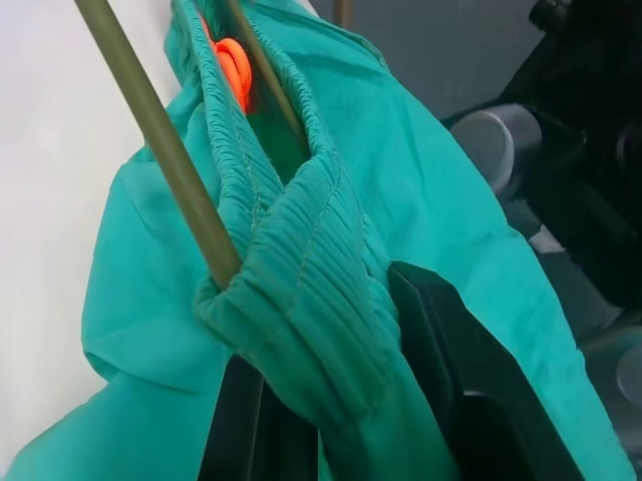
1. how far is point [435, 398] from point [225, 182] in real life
0.052 metres
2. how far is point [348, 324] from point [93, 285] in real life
0.140 metres
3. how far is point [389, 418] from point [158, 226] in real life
0.137 metres
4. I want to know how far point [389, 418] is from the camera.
0.058 metres
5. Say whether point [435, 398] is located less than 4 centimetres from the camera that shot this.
nope
